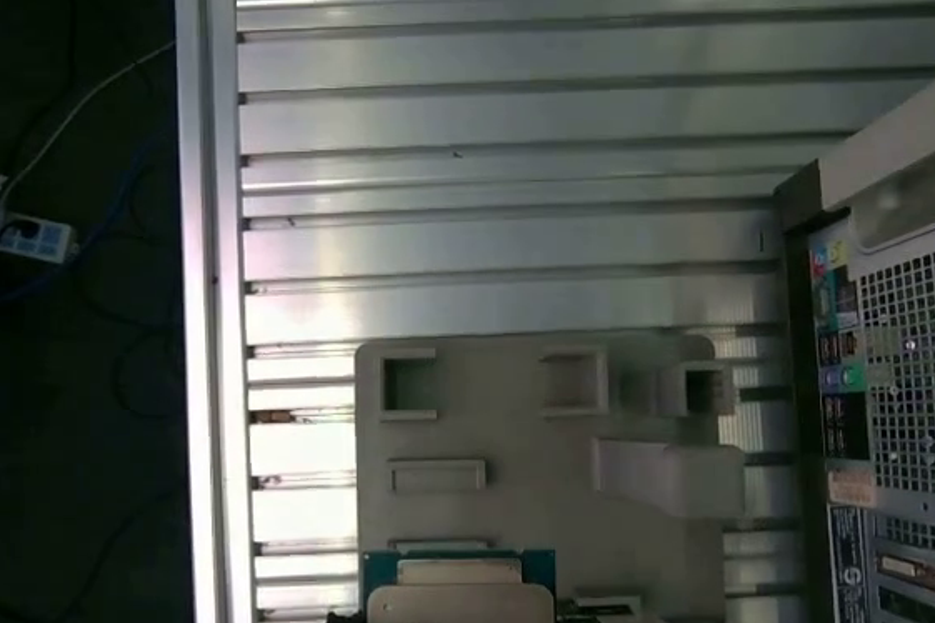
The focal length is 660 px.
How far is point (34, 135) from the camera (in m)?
1.248
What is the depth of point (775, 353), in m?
0.403
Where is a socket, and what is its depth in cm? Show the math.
Location: (50, 245)
Edges: (6, 252), (15, 213)
Apparent size = sqrt((15 - 6)**2 + (252 - 213)**2) = 40 px
True size ~ 7.4 cm
Depth = focal length * true size / apparent size = 660 * 7.4 / 40 = 122.1 cm
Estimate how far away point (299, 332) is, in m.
0.402
